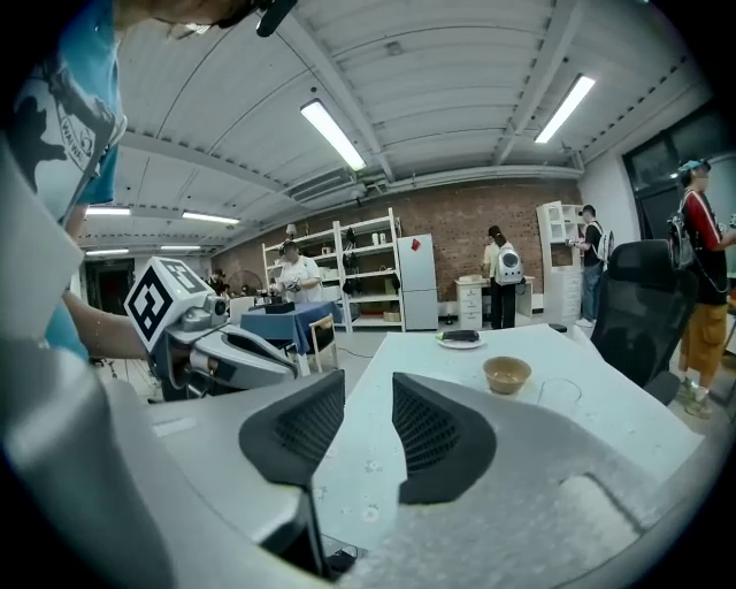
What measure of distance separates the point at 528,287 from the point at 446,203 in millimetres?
1964

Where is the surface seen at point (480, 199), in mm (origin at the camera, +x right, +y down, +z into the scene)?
(2011, -1571, 2613)

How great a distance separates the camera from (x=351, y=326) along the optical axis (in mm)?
3048

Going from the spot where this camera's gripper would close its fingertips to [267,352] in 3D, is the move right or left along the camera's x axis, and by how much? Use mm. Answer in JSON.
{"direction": "left", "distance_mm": 108}

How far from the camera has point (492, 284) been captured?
2.078m

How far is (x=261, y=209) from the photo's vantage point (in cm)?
357.9

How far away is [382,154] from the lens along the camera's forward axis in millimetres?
2090

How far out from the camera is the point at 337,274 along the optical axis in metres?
3.053

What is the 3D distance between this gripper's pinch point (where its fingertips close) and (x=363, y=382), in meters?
0.401

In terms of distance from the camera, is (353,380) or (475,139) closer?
(353,380)

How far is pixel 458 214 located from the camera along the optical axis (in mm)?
2780

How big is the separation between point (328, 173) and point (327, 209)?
1.046 meters

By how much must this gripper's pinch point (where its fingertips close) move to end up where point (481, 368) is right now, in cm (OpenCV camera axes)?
(32.5, 17.6, 30.6)

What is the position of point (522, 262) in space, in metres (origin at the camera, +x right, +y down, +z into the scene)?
(2.732, -0.430, 2.464)

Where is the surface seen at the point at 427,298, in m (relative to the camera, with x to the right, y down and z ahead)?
(0.900, 0.172, 2.559)

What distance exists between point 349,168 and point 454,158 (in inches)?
72.37

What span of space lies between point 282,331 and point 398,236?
2516mm

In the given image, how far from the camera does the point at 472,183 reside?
2.617 meters

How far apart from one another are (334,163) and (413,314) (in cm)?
273.2

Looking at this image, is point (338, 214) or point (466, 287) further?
point (338, 214)

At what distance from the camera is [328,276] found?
10.117 ft

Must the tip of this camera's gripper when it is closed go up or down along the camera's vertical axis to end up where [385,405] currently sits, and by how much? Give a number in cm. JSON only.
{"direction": "down", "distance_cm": 21.5}

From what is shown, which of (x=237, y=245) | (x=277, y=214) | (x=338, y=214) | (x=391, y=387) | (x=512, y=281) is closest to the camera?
(x=391, y=387)

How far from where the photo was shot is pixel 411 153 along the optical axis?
2.335m

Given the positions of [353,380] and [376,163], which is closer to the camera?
[353,380]

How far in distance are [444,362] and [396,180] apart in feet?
11.492

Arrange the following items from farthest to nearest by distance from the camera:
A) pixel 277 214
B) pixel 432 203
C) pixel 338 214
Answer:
1. pixel 277 214
2. pixel 338 214
3. pixel 432 203
